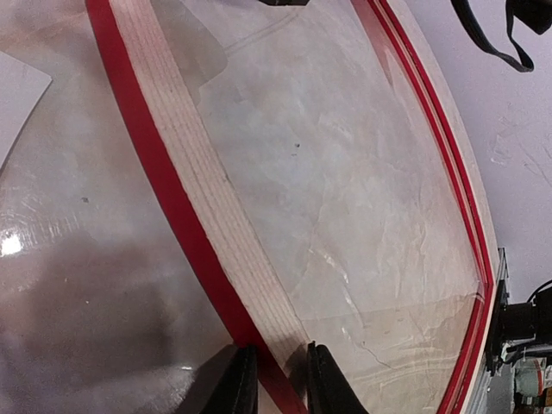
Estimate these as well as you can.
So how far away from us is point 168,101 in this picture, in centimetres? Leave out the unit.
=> 9.0
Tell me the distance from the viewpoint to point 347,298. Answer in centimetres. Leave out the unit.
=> 14.5
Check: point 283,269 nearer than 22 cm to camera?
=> yes
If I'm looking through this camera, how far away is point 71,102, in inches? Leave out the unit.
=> 3.1
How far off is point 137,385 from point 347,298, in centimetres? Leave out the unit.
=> 10.5
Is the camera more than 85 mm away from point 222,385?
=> no
